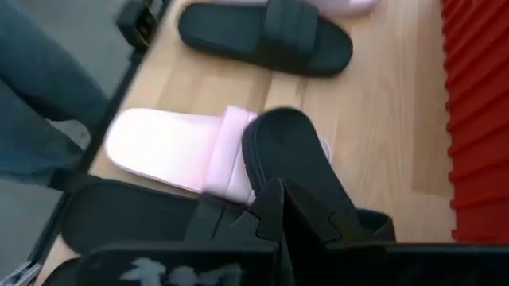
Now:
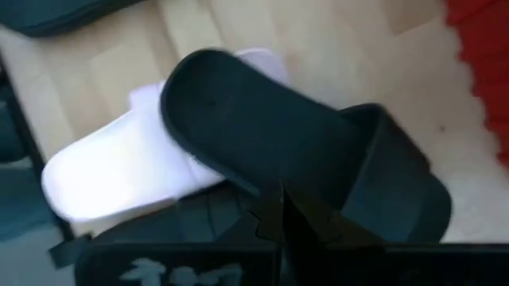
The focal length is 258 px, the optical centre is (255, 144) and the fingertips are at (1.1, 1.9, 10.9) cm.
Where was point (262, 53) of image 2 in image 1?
[323, 141]
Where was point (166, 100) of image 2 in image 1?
[259, 123]
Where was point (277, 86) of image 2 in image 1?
[326, 162]
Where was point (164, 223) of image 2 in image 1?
[170, 206]
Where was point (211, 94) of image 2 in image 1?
[284, 137]
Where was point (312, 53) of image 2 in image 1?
[351, 166]
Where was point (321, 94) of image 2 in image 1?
[348, 189]
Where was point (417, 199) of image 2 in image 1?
out of view
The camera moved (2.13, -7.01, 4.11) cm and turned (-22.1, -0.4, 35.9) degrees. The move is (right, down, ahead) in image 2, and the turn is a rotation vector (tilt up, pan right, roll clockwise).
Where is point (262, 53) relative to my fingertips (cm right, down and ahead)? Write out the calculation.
Match in image 1: (323, 141)
Lens distortion: small
Corrected for the turn = (323, 141) rotated by (22.1, 0.4, -35.9) degrees = (283, -4)
Shift in y = -4 − 53 = -57 px
Pixels from centre = -4 − 144 = -148 px
Depth = (focal length × move down − pixels from centre × move ahead) ÷ shift = (258 × (-7.01) − (-148) × 4.11) ÷ (-57) = (-1808.58 − (-608.28)) ÷ (-57) = -1200.3 ÷ (-57) = 21.1 cm
Right of the camera = (x − centre x) × depth ÷ focal length = (262 − 255) × 21.1 ÷ 258 = 0.6 cm
Down from the camera = (y − centre y) × depth ÷ focal length = (53 − 144) × 21.1 ÷ 258 = -7.4 cm
From the fingertips = (right, down, depth) − fingertips = (0.6, -7.4, 21.1) − (1.1, 1.9, 10.9) = (-0.5, -9.3, 10.2) cm
If I closed now, would that point be between the fingertips? no
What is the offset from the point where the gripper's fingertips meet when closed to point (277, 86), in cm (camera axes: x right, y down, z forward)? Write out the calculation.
Match in image 1: (326, 162)
Lens distortion: small
Corrected for the turn = (326, 162) rotated by (22.1, 0.4, -35.9) degrees = (298, 15)
Shift in y = 15 − 86 = -71 px
Pixels from centre = 15 − 144 = -129 px
Depth = (focal length × move down − pixels from centre × move ahead) ÷ shift = (258 × (-7.01) − (-129) × 4.11) ÷ (-71) = (-1808.58 − (-530.19)) ÷ (-71) = -1278.39 ÷ (-71) = 18.0 cm
Right of the camera = (x − centre x) × depth ÷ focal length = (277 − 255) × 18.0 ÷ 258 = 1.5 cm
Down from the camera = (y − centre y) × depth ÷ focal length = (86 − 144) × 18.0 ÷ 258 = -4.0 cm
From the fingertips = (right, down, depth) − fingertips = (1.5, -4.0, 18.0) − (1.1, 1.9, 10.9) = (0.4, -5.9, 7.1) cm
If I closed now, would that point be between the fingertips? no
